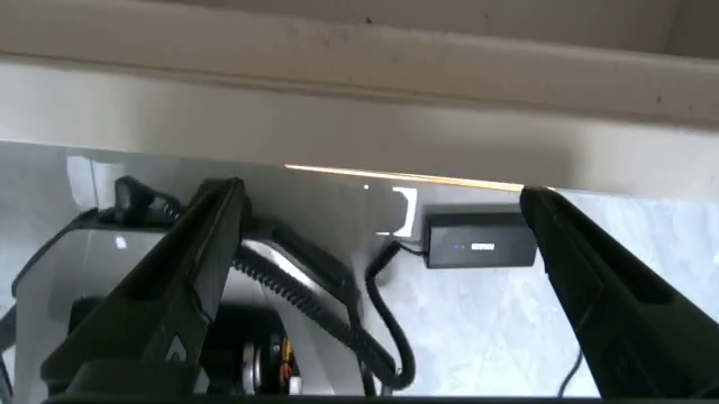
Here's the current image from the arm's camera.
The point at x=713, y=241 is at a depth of 27 in.
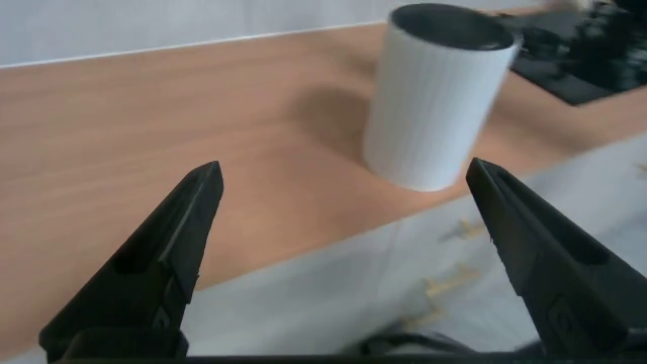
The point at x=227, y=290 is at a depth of 15 in.
